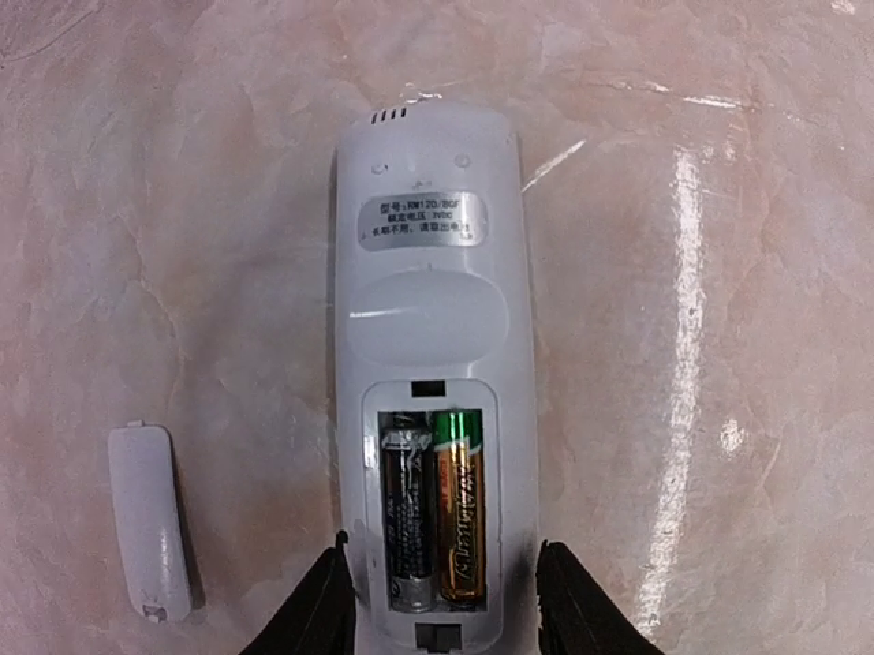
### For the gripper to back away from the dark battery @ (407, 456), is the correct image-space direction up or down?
Down.

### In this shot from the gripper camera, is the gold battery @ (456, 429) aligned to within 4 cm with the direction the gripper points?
Yes.

